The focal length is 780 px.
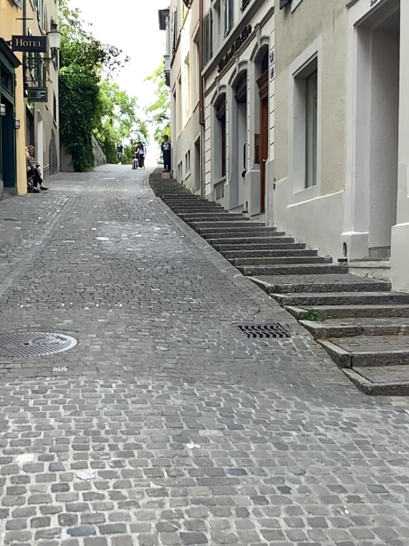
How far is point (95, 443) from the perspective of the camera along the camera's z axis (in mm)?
3803

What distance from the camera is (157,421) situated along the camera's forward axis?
4.17 metres

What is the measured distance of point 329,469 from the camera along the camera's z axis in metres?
3.68

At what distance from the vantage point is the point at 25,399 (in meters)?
4.35

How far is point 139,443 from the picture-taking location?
384cm

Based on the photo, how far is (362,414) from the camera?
4.58 meters

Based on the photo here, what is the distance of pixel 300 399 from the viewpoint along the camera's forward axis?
187 inches

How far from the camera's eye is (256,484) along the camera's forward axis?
11.3ft
